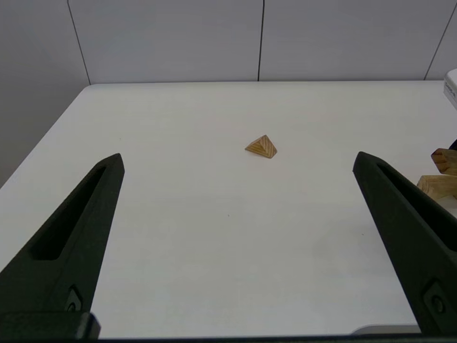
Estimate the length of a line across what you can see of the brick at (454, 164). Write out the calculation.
Real size ≈ 3.0 cm
Opposite edges: (453, 175), (456, 150)
Apparent size = sqrt((456 - 453)^2 + (175 - 150)^2) = 25 px
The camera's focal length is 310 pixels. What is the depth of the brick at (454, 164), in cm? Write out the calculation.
Distance = focal length * real size / apparent size = 310 * 3.0 / 25 = 37.2 cm
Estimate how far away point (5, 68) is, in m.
0.699
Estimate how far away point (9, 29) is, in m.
0.644
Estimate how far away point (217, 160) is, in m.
0.478
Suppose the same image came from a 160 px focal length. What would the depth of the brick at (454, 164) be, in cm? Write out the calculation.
Distance = focal length * real size / apparent size = 160 * 3.0 / 25 = 19.2 cm
